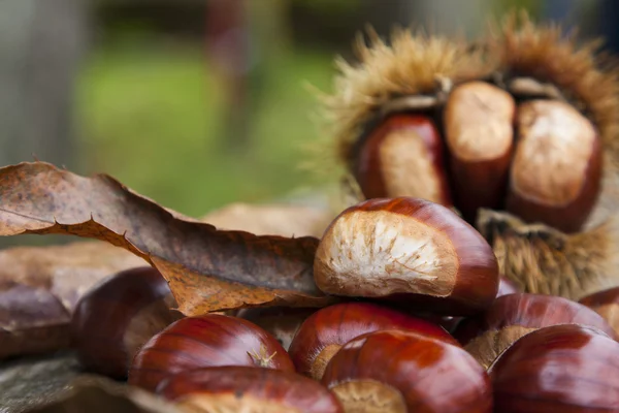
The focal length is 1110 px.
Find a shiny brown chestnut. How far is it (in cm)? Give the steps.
Location: (406, 257)
Endpoints: (320, 243), (497, 274)
Size in pixels = √((497 - 320)² + (274 - 243)²) = 180 px
Physical size ≈ 3.0 cm
Distance from the camera = focal length × physical size / size in pixels = 1110 × 3.0 / 180 = 18.5 cm
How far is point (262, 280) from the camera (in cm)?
20.3
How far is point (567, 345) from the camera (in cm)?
17.0
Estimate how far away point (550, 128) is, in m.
0.256
